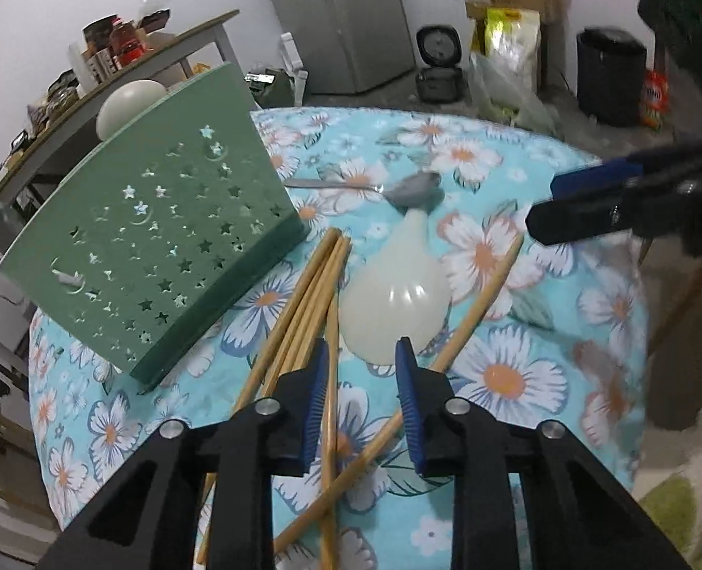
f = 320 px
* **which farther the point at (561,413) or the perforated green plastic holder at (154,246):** perforated green plastic holder at (154,246)
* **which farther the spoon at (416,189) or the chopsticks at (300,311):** spoon
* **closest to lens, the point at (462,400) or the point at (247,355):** point at (462,400)
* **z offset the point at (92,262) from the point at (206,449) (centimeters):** 6.8
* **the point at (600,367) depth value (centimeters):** 12.3
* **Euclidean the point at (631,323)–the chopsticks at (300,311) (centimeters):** 21.0
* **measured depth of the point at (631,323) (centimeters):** 13.9
